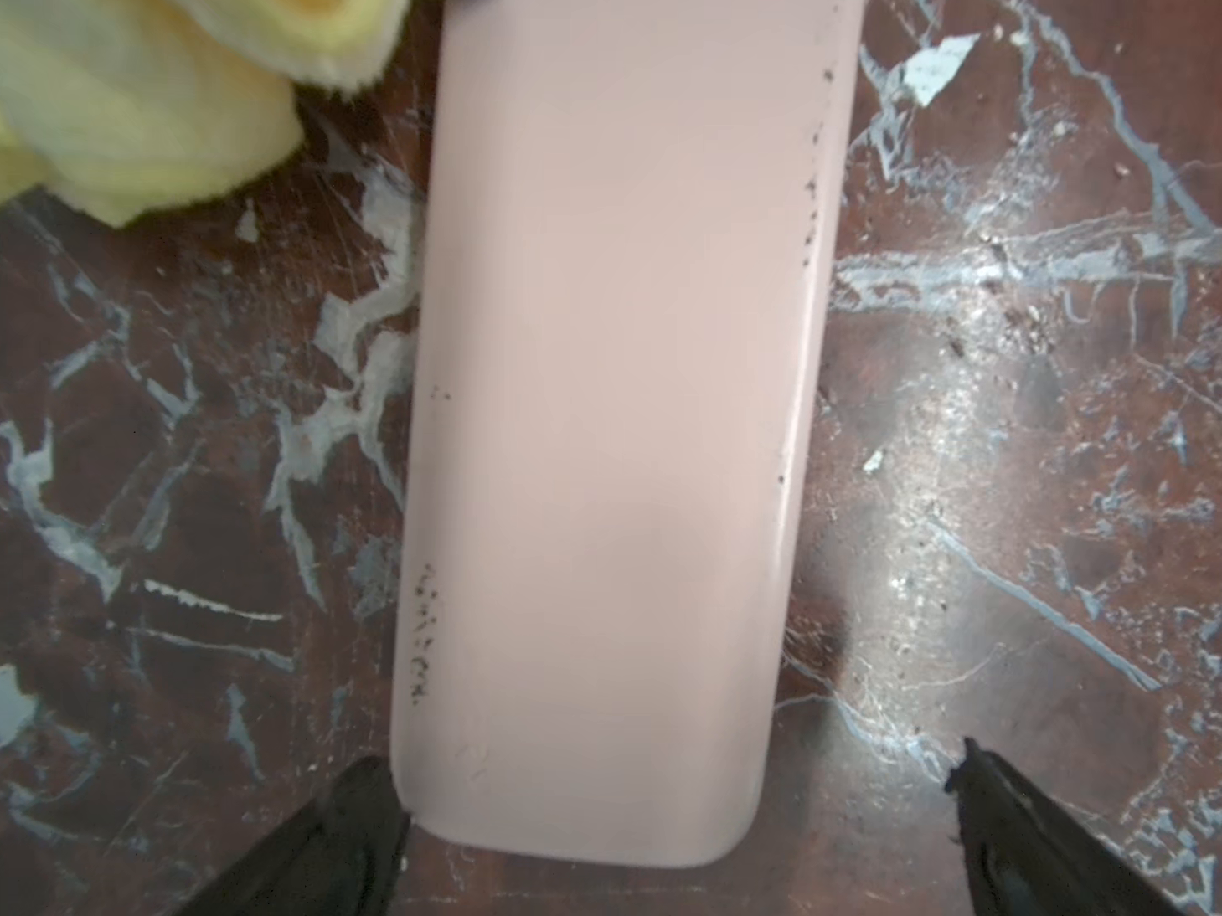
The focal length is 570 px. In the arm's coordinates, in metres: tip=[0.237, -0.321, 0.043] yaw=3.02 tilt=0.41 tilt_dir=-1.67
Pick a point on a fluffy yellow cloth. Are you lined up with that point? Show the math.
Fluffy yellow cloth: at (100, 82)
Spot straight below the gripper: (676, 775)
Error right in the image ≈ -0.081 m
Error up in the image ≈ 0.102 m
Image right, in the arm's axes = (cos(yaw), sin(yaw)) = (cos(3.02), sin(3.02)) = (-0.993, 0.121)
Image up, in the arm's axes = (-sin(yaw), cos(yaw)) = (-0.121, -0.993)
Move = error right × image right + error up × image up = -0.081 × (-0.993, 0.121) + 0.102 × (-0.121, -0.993) = (0.068, -0.111) m
Goal = tip + move = (0.237, -0.321) + (0.068, -0.111) = (0.305, -0.432) m
Distance to move = √(0.068² + (-0.111)²) = 0.130 m
Lined up (within 0.02 m)? 0.130 ≥ 0.02, so no
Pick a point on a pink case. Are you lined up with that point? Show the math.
Pink case: at (647, 93)
Spot straight below the gripper: (676, 775)
Error right in the image ≈ -0.004 m
Error up in the image ≈ 0.106 m
Image right, in the arm's axes = (cos(yaw), sin(yaw)) = (cos(3.02), sin(3.02)) = (-0.993, 0.121)
Image up, in the arm's axes = (-sin(yaw), cos(yaw)) = (-0.121, -0.993)
Move = error right × image right + error up × image up = -0.004 × (-0.993, 0.121) + 0.106 × (-0.121, -0.993) = (-0.009, -0.106) m
Goal = tip + move = (0.237, -0.321) + (-0.009, -0.106) = (0.228, -0.427) m
Distance to move = √((-0.009)² + (-0.106)²) = 0.106 m
Lined up (within 0.02 m)? 0.106 ≥ 0.02, so no
